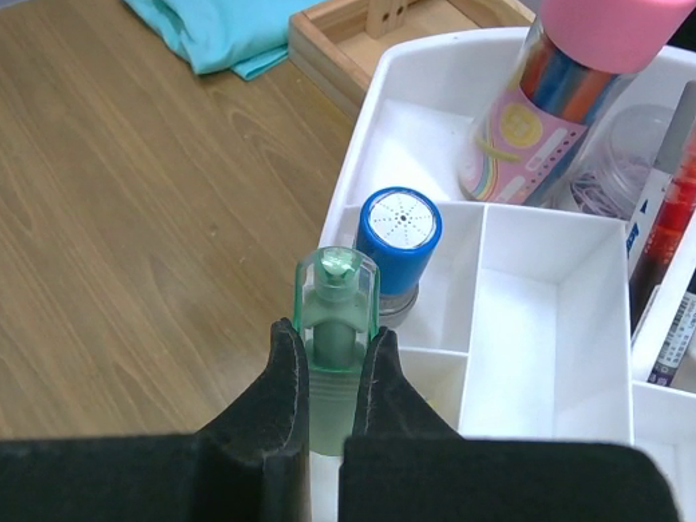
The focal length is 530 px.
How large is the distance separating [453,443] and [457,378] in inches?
5.80

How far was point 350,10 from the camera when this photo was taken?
0.563 metres

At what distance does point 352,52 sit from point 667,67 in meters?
0.406

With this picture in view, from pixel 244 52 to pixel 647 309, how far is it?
1.588 feet

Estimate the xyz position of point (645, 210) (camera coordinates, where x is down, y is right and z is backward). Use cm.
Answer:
(-1.8, 10.6, -18.3)

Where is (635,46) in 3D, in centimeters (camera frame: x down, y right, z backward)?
(-6.7, 8.9, -15.9)

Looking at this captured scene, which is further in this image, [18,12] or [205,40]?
[18,12]

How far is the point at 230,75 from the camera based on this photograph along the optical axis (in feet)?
1.833

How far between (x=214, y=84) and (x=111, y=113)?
0.105 metres

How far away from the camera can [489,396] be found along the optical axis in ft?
0.692

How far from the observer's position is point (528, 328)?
22.7 cm

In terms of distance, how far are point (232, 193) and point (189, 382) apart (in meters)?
0.177

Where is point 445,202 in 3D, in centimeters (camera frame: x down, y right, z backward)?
(-2.3, 3.8, -20.7)

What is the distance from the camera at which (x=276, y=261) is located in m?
0.461

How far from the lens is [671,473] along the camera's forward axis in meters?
0.203

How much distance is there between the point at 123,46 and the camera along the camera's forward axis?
56.5 centimetres

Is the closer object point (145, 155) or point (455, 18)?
point (145, 155)

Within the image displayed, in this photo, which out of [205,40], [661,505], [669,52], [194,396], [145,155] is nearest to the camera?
[661,505]

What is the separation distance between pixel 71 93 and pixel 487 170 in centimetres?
46.5

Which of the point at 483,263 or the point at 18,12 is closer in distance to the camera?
the point at 483,263

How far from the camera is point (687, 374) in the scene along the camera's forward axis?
196 mm

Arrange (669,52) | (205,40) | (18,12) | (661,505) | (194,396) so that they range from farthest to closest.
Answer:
1. (18,12)
2. (205,40)
3. (194,396)
4. (669,52)
5. (661,505)

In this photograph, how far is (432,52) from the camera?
0.839 ft
